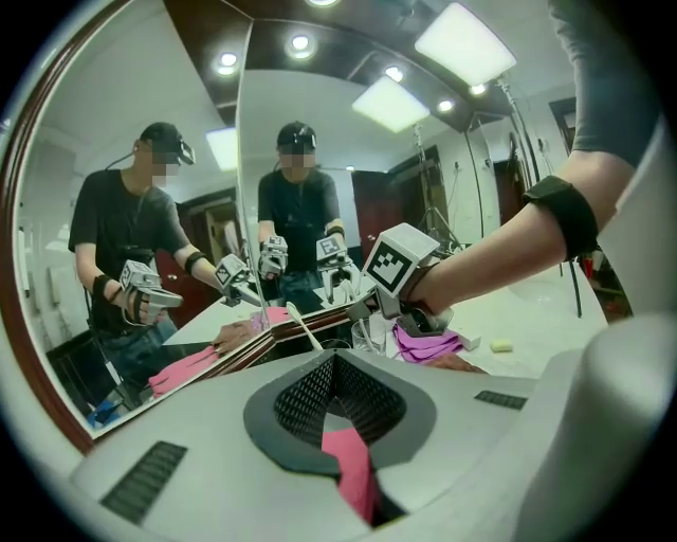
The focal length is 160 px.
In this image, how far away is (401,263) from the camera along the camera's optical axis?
19.1 centimetres

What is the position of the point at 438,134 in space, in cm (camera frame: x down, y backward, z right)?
(-140.3, -121.5, 109.1)

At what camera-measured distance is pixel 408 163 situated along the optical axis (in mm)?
1762

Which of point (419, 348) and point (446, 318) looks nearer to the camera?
point (446, 318)

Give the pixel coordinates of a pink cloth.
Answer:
(355, 468)

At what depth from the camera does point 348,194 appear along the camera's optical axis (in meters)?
1.901

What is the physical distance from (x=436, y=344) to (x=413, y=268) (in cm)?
29.2

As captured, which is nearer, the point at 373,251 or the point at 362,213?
the point at 373,251

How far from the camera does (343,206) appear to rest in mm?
1900

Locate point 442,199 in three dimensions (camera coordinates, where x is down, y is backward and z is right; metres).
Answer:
(-0.721, -1.423, 1.135)

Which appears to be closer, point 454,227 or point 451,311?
point 451,311

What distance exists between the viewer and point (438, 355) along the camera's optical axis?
0.301m

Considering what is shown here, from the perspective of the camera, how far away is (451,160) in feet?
3.962

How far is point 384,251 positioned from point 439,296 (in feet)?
0.330

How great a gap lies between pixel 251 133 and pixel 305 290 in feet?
4.926

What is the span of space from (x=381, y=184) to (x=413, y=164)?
0.490m

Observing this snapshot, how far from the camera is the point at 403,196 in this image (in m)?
1.982

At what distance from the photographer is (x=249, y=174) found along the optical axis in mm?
1429
